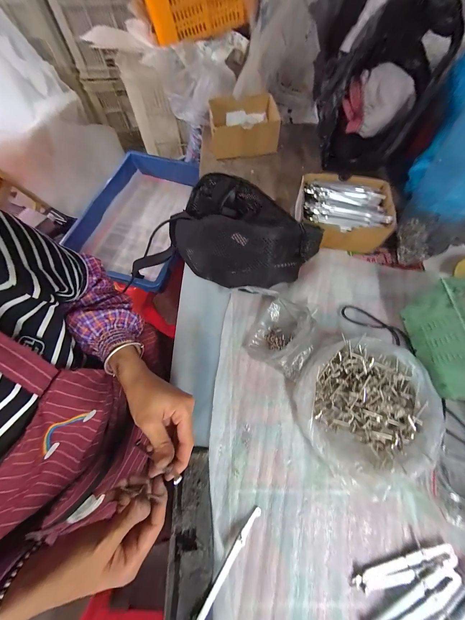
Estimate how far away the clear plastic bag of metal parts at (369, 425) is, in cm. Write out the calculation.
Endpoints: (376, 338), (376, 496)
Physical size ≈ 22.2 cm
Size in pixels = 496 − 338 = 158 px
Focal length ≈ 220 px
Distance = focal length × physical size / size in pixels = 220 × 22.2 / 158 = 30.9 cm
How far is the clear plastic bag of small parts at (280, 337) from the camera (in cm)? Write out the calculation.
Endpoints: (301, 305), (267, 364)
Physical size ≈ 10.9 cm
Size in pixels = √((301 − 267)² + (364 − 305)²) = 68 px
Distance = focal length × physical size / size in pixels = 220 × 10.9 / 68 = 35.3 cm
